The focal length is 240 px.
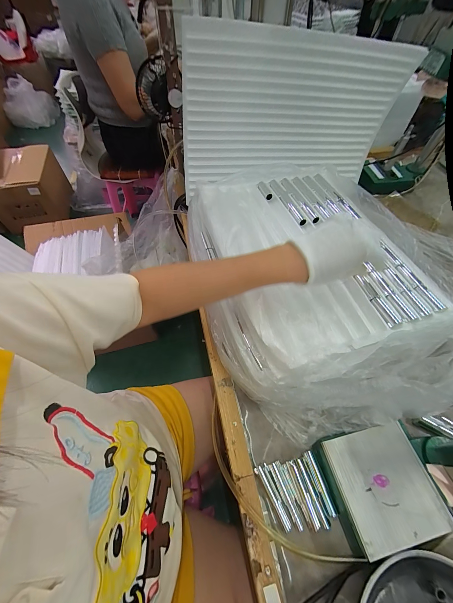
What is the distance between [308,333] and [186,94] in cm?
50.0

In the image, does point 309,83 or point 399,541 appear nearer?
point 399,541

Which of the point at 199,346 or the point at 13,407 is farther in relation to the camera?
the point at 199,346

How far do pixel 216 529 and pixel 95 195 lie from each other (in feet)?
6.034

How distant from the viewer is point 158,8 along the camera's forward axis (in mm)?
467

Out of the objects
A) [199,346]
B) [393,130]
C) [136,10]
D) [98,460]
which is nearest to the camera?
[98,460]

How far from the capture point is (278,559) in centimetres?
30.6

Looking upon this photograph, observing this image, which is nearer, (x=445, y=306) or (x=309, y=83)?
(x=445, y=306)

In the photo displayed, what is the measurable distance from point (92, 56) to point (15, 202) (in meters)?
1.075

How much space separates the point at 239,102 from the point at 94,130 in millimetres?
1294

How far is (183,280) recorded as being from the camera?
1.090 ft

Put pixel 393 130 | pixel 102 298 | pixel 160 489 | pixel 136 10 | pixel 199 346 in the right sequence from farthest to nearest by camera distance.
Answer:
pixel 136 10 → pixel 199 346 → pixel 393 130 → pixel 160 489 → pixel 102 298

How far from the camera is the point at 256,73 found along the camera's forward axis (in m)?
0.464

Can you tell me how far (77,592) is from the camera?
6.92 inches

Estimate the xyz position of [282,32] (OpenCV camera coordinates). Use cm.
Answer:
(9.8, -46.9, 41.9)

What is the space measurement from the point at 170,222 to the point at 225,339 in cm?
53.4

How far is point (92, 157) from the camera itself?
49.02 inches

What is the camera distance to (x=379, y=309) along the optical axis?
14.53 inches

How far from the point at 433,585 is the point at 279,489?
199mm

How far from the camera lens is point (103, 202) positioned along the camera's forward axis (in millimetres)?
1650

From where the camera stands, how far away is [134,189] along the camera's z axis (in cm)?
158.4

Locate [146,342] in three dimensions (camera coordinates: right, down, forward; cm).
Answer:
(-39.2, 19.9, 117.2)

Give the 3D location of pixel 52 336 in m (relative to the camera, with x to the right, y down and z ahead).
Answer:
(-0.164, 0.033, 0.226)
